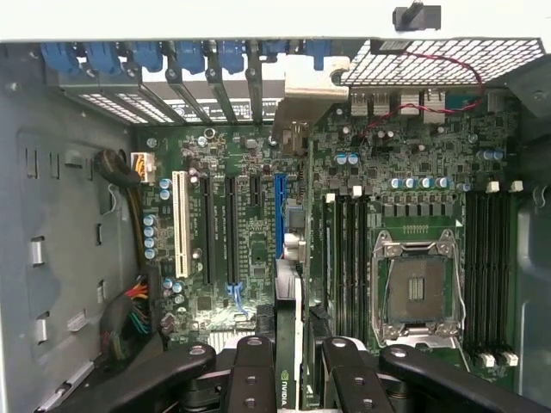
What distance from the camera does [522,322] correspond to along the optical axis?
11.46 inches

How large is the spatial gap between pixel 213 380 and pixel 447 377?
0.06 m

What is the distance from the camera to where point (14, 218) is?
0.15 metres

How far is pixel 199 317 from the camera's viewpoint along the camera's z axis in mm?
288

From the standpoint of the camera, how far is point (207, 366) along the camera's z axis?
0.09 meters

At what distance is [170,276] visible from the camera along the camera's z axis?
11.13 inches

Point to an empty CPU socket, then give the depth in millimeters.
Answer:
[419,287], 292 millimeters

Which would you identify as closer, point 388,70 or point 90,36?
point 90,36

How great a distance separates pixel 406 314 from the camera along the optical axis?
292 mm

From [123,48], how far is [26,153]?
0.07 meters

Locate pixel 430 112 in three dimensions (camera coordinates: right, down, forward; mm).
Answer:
(117, -74, 254)

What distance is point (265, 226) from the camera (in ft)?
0.94

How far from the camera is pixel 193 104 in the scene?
21.7 cm

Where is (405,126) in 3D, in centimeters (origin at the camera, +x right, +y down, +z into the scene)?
(10.9, -7.0, 28.3)

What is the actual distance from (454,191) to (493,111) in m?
0.07

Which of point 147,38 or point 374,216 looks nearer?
point 147,38

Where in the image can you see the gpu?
[294, 249]

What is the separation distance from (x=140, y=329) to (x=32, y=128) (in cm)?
16.4
